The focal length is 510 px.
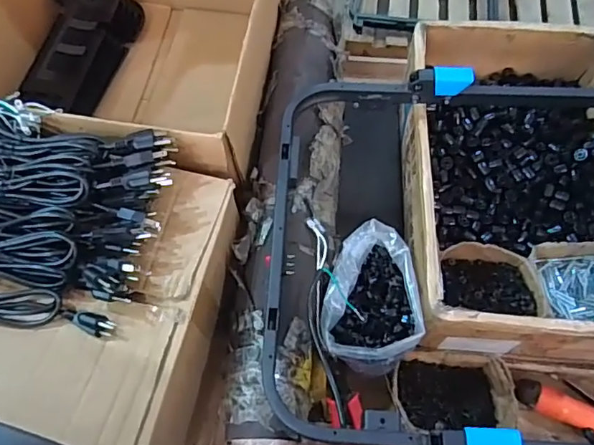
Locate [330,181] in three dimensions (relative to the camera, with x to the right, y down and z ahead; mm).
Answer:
(49, -61, 751)

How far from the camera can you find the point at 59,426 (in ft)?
1.771

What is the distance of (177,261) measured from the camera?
631 mm

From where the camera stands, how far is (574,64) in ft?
3.066

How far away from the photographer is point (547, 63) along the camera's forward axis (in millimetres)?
932

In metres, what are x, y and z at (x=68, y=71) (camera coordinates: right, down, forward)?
(-0.449, -0.298, 0.989)

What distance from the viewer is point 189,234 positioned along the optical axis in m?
0.646

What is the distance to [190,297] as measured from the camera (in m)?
0.606

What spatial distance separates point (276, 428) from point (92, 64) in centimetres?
78.4

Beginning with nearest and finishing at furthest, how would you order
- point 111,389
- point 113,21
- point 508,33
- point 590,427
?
1. point 111,389
2. point 590,427
3. point 508,33
4. point 113,21

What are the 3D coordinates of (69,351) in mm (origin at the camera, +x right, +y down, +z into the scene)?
(-260, 147, 588)

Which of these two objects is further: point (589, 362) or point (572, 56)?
point (572, 56)

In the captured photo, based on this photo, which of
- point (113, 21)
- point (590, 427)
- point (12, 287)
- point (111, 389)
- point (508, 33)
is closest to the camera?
point (111, 389)

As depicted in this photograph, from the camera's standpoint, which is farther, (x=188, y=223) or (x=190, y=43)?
(x=190, y=43)

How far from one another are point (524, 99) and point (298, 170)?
480 millimetres

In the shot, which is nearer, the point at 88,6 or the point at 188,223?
the point at 188,223

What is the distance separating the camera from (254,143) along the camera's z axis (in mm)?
801

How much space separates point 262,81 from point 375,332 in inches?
16.99

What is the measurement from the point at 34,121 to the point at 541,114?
851 millimetres

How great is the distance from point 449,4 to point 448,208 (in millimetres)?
1421

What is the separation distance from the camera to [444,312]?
0.649m

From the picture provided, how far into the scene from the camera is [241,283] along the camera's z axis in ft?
2.245

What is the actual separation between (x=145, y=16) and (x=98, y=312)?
2.514 feet
